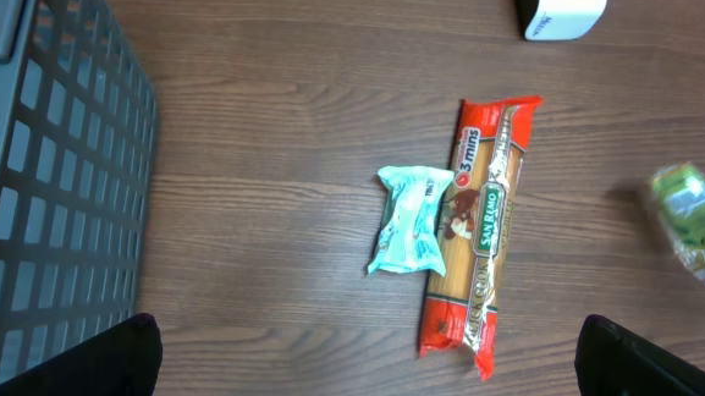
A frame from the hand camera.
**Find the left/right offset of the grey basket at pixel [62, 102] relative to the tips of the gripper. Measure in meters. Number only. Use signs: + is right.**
-0.195

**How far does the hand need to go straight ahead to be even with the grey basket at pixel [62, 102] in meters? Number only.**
0.184

